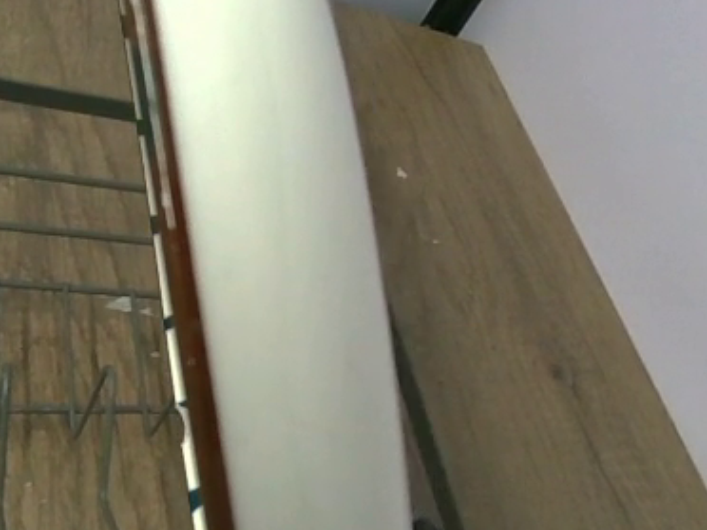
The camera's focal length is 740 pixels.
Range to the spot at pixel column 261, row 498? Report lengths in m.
0.053 m

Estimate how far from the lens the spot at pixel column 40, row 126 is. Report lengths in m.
0.413 m

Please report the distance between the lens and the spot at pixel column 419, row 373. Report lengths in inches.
16.9 in

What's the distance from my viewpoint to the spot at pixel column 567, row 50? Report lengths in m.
0.650 m

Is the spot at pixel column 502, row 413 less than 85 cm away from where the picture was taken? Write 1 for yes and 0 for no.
1

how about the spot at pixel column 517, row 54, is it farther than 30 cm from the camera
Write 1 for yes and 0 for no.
1

